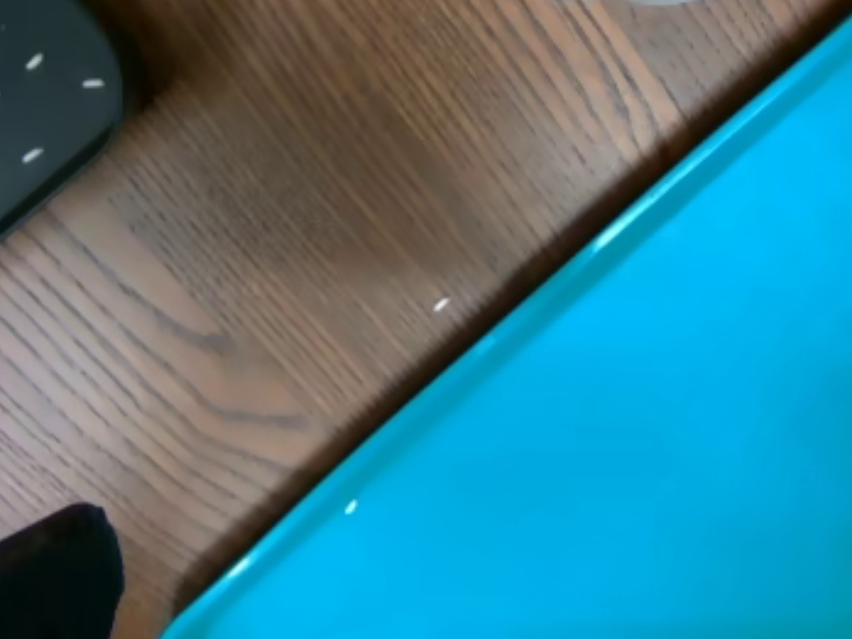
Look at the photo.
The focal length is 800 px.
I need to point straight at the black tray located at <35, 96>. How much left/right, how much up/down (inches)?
You'd go 5.4 in left and 0.6 in up.
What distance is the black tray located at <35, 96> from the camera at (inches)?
Close to 9.2 in.
